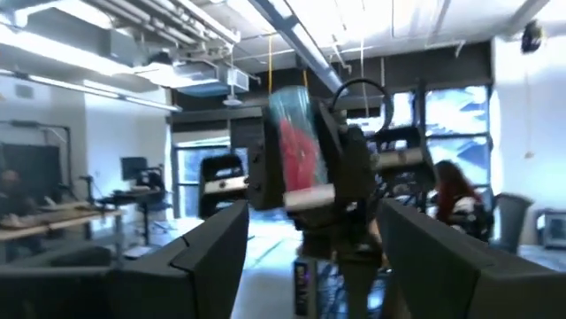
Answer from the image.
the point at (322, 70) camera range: 317 centimetres
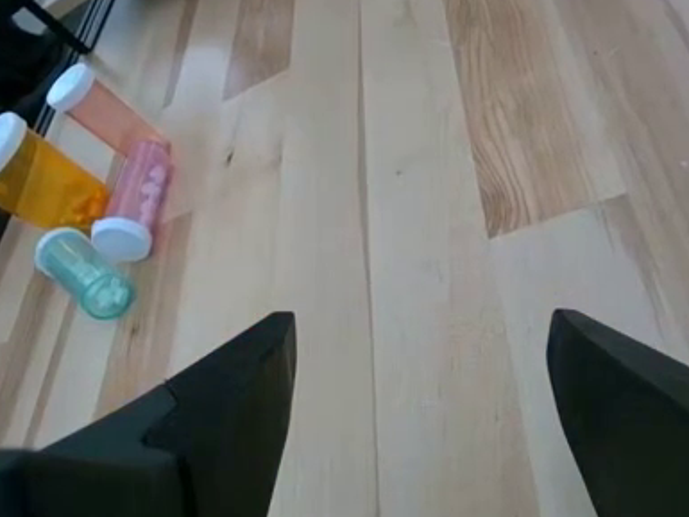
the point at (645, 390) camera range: 7 centimetres
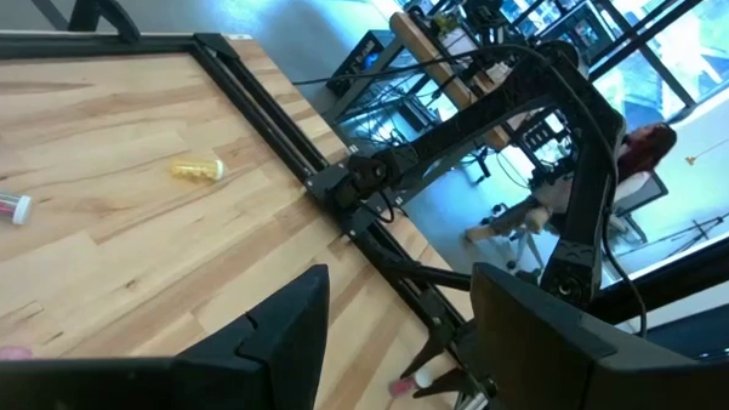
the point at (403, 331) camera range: 62 centimetres
